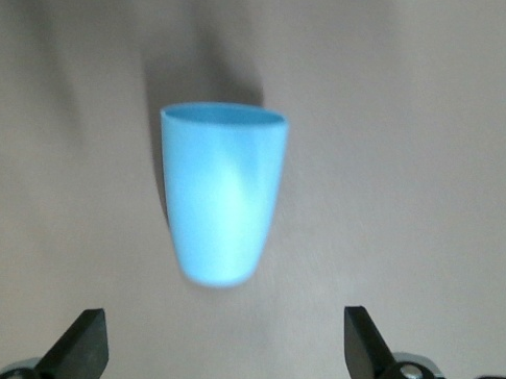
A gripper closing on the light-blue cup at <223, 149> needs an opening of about 69 mm.
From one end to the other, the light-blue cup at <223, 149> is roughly 121 mm.
